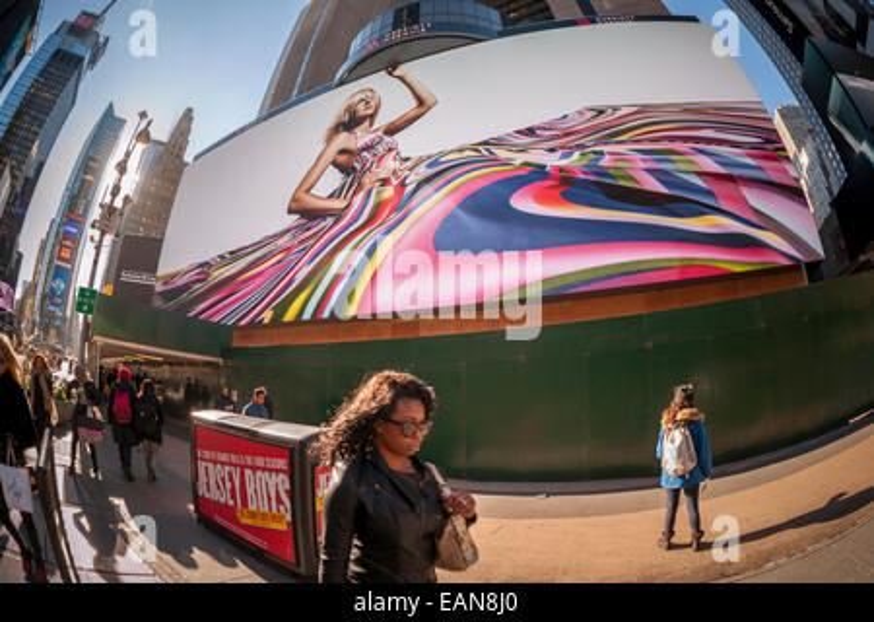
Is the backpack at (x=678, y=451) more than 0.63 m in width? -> No.
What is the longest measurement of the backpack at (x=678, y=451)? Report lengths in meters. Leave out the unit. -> 0.45
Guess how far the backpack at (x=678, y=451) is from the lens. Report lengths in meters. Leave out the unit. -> 3.53
